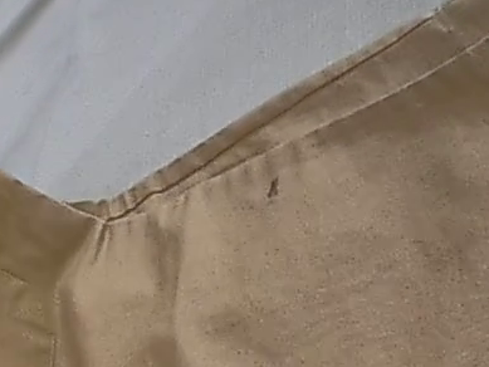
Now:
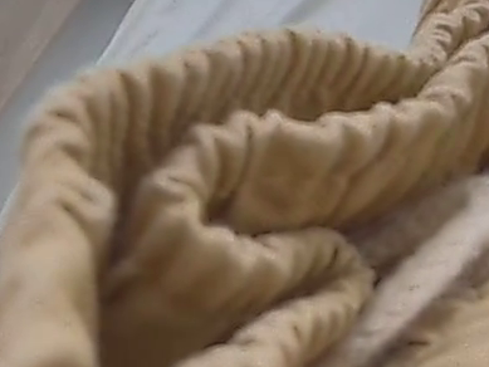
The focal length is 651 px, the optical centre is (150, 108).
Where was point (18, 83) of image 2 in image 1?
out of view
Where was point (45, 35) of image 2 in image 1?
out of view
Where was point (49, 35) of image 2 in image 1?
out of view
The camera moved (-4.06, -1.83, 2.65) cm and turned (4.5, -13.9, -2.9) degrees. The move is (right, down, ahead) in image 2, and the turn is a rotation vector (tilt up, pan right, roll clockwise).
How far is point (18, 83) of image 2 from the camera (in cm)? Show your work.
Same point in image 1: out of view, so can't triangulate
Depth ≈ 114.1 cm
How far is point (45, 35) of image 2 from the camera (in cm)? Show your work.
Same point in image 1: out of view, so can't triangulate
Depth ≈ 119.9 cm
